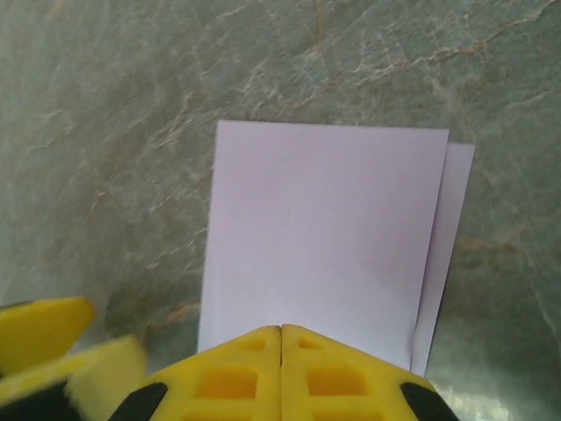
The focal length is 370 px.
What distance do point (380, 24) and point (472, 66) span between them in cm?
3.3

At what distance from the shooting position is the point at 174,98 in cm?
18.7

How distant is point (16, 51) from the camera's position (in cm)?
34.7

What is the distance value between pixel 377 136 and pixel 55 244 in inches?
10.88

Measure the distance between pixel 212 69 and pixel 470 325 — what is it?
0.473 feet

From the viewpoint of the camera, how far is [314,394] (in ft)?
0.241

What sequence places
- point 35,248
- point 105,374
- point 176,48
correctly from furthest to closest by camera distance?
point 35,248 > point 176,48 > point 105,374

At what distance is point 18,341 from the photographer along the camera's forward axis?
21.6 cm

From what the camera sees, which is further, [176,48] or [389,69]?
[176,48]

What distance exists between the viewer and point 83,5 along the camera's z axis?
254 millimetres

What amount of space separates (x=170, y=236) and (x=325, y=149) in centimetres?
10.1

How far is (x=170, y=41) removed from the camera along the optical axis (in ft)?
0.618

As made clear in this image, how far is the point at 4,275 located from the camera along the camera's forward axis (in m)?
0.381

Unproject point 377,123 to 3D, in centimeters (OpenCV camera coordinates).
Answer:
(3.1, -2.8, 11.8)

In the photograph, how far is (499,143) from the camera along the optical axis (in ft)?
0.315

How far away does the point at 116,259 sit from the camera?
0.229m

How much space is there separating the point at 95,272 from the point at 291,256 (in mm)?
169

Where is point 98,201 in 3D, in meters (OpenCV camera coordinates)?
(-0.119, -0.006, 0.242)

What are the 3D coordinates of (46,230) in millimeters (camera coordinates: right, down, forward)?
(-192, 16, 303)

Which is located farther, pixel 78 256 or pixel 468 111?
pixel 78 256

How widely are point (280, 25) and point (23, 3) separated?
325 millimetres

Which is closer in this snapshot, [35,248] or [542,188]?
[542,188]

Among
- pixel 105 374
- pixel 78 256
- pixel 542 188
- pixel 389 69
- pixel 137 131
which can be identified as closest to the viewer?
pixel 542 188
